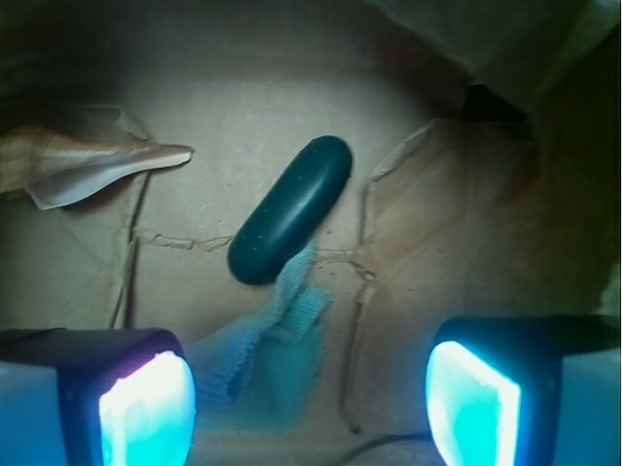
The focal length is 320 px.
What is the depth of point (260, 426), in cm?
14.0
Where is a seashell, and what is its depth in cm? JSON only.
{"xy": [86, 164], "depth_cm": 12.3}
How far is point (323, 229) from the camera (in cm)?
14.7
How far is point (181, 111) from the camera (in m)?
0.140
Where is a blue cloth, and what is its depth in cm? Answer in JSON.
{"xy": [277, 354], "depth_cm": 13.4}
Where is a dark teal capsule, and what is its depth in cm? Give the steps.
Location: (292, 207)
Edge pixels: (239, 281), (345, 141)
Apparent size = sqrt((345 - 239)^2 + (281 - 141)^2) = 176 px
True size: about 7.2 cm
Distance = focal length * true size / apparent size = 320 * 7.2 / 176 = 13.1 cm
